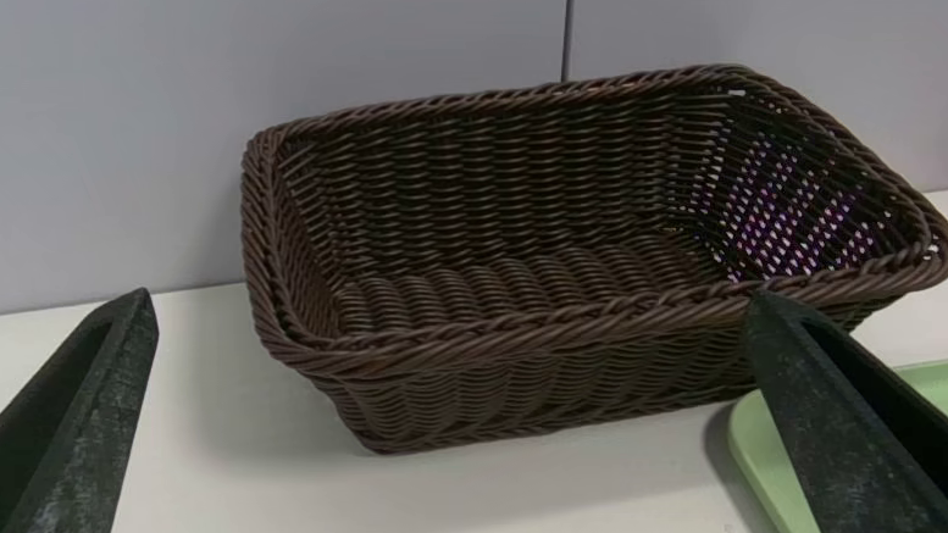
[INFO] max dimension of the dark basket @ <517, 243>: 29.4 cm
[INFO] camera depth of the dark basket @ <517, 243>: 48.0 cm
